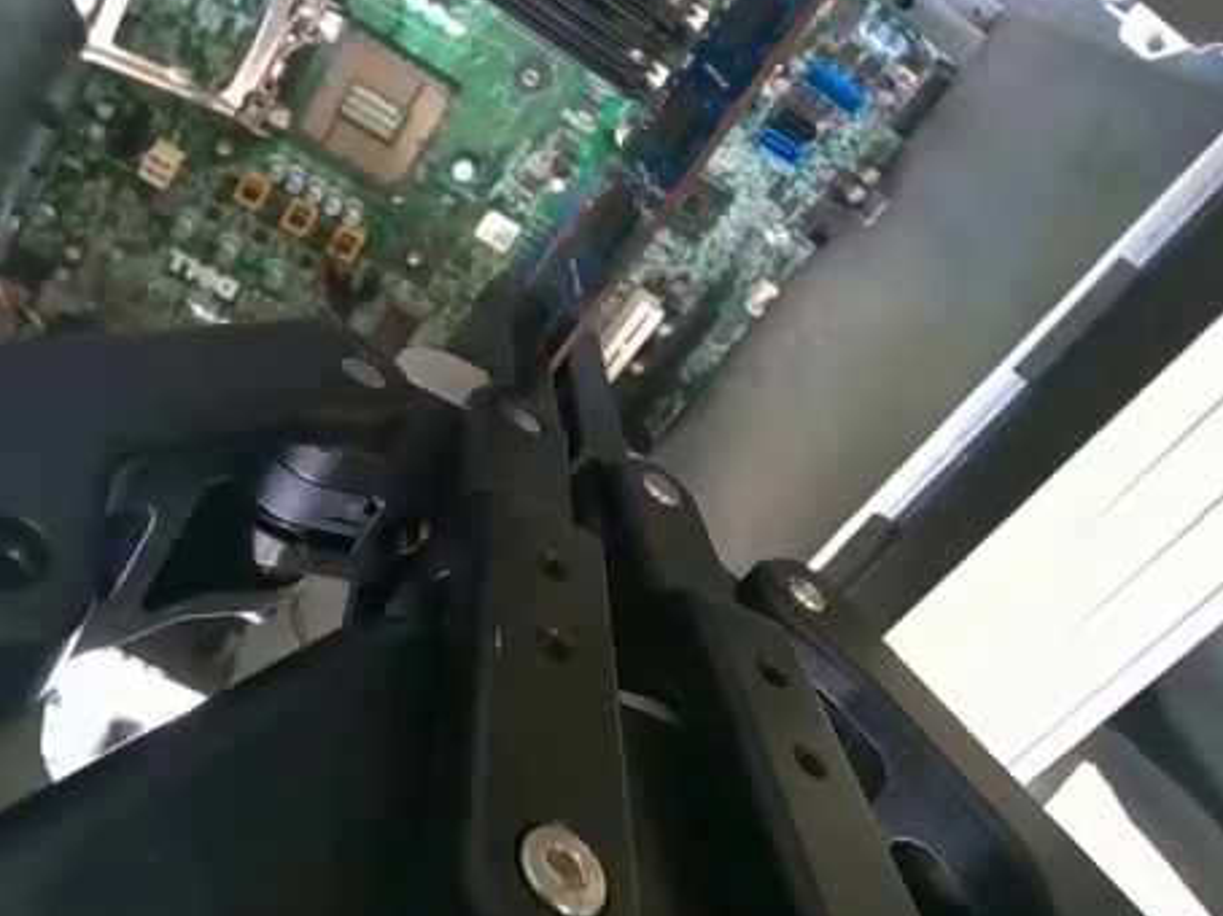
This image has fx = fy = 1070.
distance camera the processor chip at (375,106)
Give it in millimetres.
357 mm or so.
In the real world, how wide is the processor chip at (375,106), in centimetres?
That'd be about 4.0 cm.
